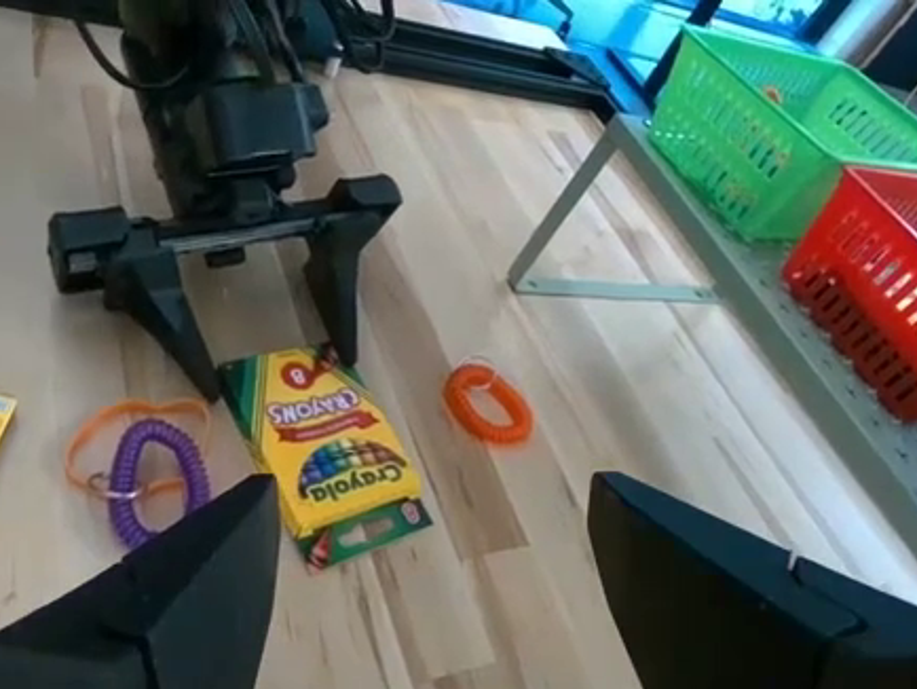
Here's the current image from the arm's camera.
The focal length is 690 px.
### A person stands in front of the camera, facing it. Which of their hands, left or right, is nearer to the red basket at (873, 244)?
Left.

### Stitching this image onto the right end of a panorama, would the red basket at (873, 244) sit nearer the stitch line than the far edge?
No.

